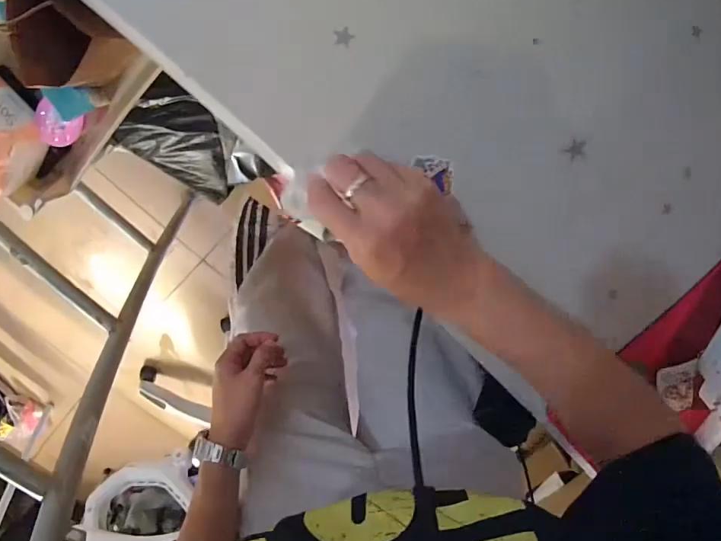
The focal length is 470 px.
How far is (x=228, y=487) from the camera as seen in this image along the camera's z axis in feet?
1.42

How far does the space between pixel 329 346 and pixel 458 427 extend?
0.26 m

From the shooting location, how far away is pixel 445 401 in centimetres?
56.5

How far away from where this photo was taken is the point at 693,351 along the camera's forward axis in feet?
1.60

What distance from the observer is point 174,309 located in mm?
1232

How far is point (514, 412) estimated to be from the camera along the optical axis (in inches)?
21.21

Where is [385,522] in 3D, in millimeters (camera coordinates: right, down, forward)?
(18, 171, 288)

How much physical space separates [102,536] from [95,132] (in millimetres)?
802

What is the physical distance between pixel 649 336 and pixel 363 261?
387 millimetres

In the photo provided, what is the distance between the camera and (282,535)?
10.53 inches

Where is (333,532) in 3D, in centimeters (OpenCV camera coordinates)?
(-1.7, 17.8, 28.3)

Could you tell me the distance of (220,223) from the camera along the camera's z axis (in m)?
1.12

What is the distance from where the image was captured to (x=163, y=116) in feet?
2.12

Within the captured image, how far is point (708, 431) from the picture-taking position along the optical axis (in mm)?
533

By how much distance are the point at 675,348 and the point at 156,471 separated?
3.344ft

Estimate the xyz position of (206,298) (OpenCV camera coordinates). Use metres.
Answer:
(-0.418, 0.075, 1.228)
